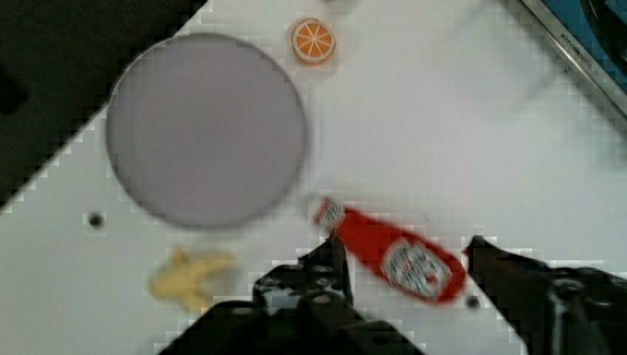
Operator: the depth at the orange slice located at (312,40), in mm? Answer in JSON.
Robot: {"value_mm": 570}
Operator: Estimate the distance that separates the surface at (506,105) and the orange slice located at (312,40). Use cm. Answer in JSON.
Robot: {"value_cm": 25.7}
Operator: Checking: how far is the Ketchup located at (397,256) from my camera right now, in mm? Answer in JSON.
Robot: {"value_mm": 518}
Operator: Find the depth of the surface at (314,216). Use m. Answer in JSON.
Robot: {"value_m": 0.572}
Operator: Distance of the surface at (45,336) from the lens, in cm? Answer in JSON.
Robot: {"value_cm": 56.1}
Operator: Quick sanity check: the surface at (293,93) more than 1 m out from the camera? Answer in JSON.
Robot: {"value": false}
